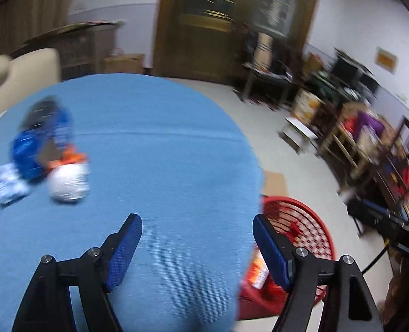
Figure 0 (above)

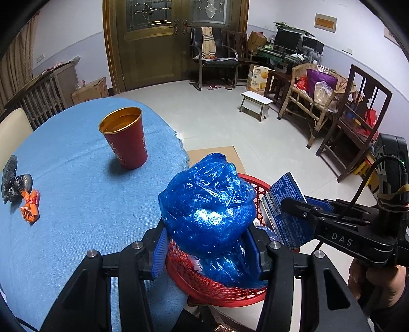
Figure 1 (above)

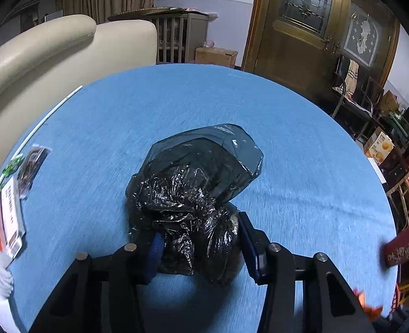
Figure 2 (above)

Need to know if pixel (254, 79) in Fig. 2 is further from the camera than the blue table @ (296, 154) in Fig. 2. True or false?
true
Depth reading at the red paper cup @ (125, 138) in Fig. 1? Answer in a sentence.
The red paper cup @ (125, 138) in Fig. 1 appears at a camera distance of 194 millimeters.
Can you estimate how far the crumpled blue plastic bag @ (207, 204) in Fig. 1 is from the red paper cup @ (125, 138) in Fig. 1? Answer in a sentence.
distance from the red paper cup @ (125, 138) in Fig. 1 to the crumpled blue plastic bag @ (207, 204) in Fig. 1 is roughly 164 millimeters
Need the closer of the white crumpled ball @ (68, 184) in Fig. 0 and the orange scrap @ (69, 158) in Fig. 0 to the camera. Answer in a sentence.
Between the white crumpled ball @ (68, 184) in Fig. 0 and the orange scrap @ (69, 158) in Fig. 0, the one that comes first in depth is the white crumpled ball.
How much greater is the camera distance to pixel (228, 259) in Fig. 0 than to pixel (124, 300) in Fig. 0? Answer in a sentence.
The camera's distance to pixel (228, 259) in Fig. 0 is greater than its distance to pixel (124, 300) in Fig. 0 by 59 millimeters.
